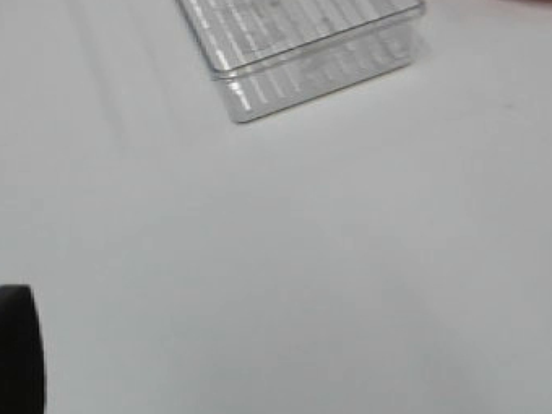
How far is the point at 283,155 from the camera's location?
1.510 feet

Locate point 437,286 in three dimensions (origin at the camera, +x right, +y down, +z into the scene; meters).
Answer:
(0.080, 0.039, 0.403)

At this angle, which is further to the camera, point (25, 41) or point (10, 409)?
point (25, 41)

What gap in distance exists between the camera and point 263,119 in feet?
1.57

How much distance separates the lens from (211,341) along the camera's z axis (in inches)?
15.69

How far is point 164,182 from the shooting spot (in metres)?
0.46

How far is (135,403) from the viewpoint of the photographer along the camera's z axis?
385 mm

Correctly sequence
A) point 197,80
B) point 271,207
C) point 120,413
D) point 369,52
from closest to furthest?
point 120,413, point 271,207, point 369,52, point 197,80

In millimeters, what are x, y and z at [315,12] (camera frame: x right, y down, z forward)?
(27, -130, 527)

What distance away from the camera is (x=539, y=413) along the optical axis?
36.3 centimetres

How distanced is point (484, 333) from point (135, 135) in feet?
0.75

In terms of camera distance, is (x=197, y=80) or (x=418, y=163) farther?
(x=197, y=80)

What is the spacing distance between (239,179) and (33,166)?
0.12 metres

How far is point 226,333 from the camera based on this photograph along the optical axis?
401 mm

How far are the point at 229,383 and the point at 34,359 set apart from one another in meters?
0.27

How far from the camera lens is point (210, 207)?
44.5 centimetres

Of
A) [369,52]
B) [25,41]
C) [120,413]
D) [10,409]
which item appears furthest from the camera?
[25,41]

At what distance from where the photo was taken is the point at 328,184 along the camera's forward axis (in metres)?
0.45

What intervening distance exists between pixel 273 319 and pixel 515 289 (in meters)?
0.12

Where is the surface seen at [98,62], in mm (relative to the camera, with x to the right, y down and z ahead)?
(-116, -94, 521)

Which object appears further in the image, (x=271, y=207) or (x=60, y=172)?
(x=60, y=172)

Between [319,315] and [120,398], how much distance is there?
0.10 meters

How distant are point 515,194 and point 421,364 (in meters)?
0.11
